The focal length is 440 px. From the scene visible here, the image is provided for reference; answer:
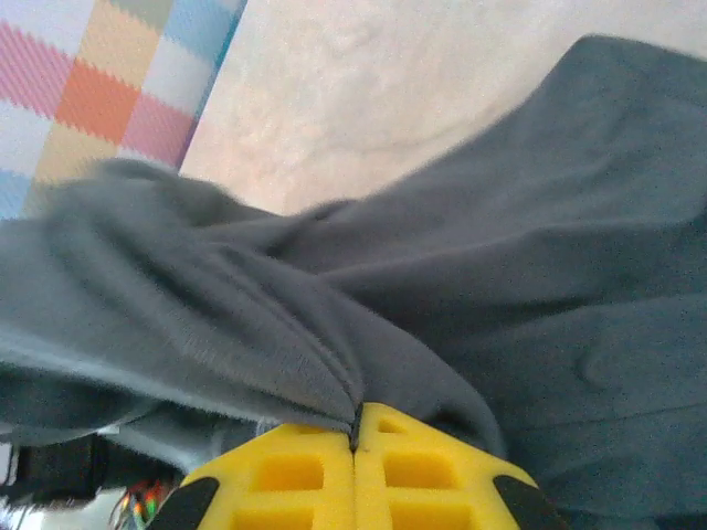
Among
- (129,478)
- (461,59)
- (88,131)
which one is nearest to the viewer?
(461,59)

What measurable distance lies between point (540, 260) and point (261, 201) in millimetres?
342

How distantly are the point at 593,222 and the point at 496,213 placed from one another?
5.4cm

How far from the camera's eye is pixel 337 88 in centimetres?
43.2

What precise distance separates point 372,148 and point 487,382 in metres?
0.238

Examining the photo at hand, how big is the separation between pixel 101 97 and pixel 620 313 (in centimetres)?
67.7

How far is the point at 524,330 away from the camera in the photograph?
0.206 m

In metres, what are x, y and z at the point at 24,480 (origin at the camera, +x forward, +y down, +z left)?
(0.390, 0.194, 0.293)

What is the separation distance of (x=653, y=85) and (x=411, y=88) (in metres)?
0.180

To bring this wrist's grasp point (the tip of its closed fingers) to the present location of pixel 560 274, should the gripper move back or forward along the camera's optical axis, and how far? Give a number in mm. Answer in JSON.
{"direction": "forward", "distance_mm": 110}

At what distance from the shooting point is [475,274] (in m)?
0.205

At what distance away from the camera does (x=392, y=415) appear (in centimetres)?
8.4

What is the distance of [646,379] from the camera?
18.6cm

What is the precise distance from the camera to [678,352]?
0.184 meters

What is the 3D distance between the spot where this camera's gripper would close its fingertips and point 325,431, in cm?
1.6

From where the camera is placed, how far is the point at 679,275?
0.627 feet

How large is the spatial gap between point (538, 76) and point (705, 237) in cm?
15.2

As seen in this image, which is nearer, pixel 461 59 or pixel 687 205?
pixel 687 205

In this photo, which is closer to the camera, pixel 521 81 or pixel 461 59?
pixel 521 81

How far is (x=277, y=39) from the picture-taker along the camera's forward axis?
53.7cm

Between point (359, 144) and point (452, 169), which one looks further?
point (359, 144)

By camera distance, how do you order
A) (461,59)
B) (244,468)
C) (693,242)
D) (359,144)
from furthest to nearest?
(359,144) > (461,59) > (693,242) > (244,468)

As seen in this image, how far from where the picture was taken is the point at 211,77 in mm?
691

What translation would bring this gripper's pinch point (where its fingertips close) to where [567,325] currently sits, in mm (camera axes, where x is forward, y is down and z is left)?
(108, -8, -101)

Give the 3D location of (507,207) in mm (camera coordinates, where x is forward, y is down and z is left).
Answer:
(245, -34, -90)

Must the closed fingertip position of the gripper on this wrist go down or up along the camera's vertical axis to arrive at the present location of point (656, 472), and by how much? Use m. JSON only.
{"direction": "down", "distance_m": 0.048}

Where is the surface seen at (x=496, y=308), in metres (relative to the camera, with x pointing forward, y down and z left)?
(0.206, 0.020, -0.071)
